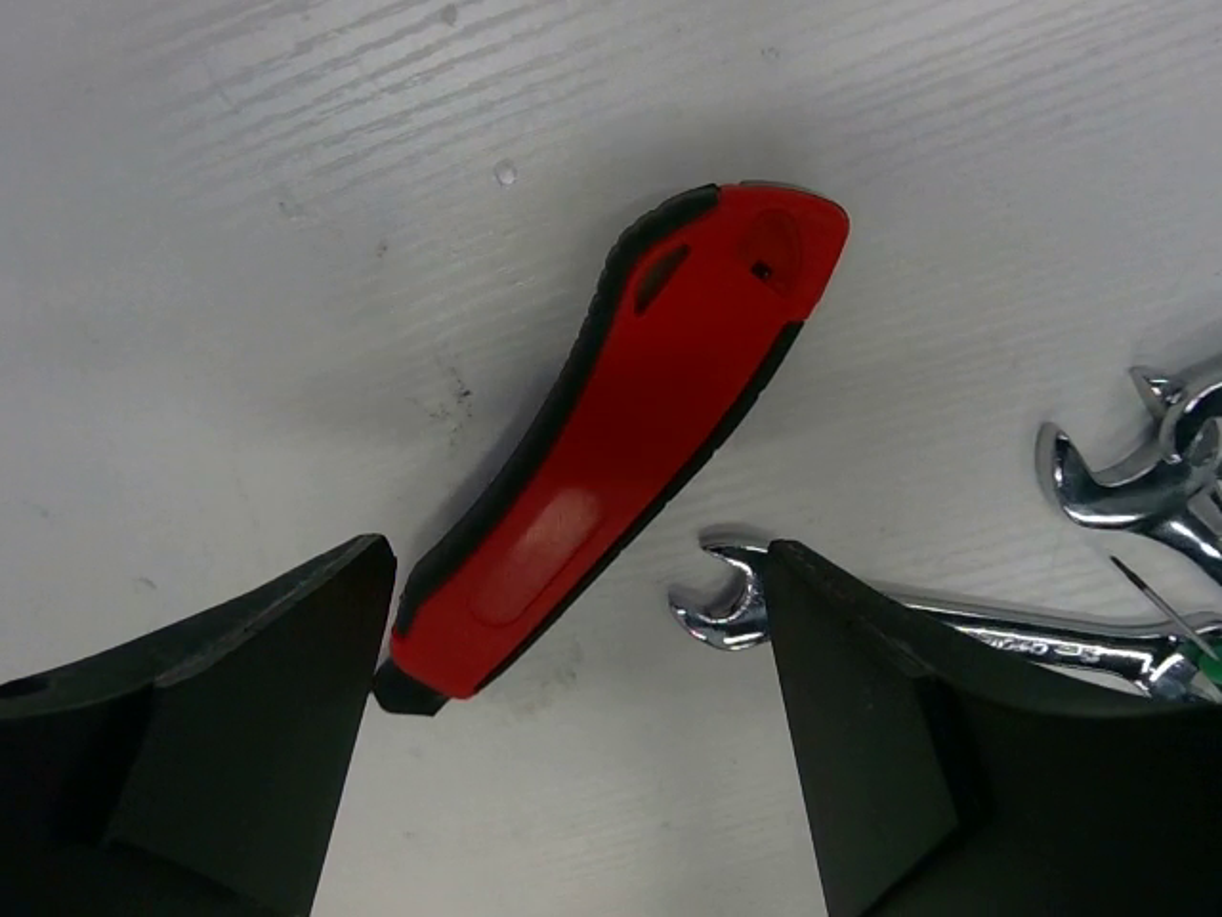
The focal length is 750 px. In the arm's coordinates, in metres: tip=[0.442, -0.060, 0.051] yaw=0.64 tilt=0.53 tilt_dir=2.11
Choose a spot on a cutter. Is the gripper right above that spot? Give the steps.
Cutter: pixel (631, 440)
Where the gripper would land: (574, 536)
Offset right in the image: about 0.011 m
Offset up in the image: about 0.022 m
Image right, in the arm's axes = (cos(yaw), sin(yaw)) = (cos(0.64), sin(0.64)) = (0.802, 0.597)
Image up, in the arm's axes = (-sin(yaw), cos(yaw)) = (-0.597, 0.802)
Move = offset right * image right + offset up * image up = 0.011 * (0.802, 0.597) + 0.022 * (-0.597, 0.802) = (-0.004, 0.024) m
New position = tip + move = (0.442, -0.060) + (-0.004, 0.024) = (0.438, -0.036) m
Length of the move = sqrt((-0.004)^2 + 0.024^2) = 0.024 m
Lined up (within 0.02 m)? 0.024 >= 0.02, so no
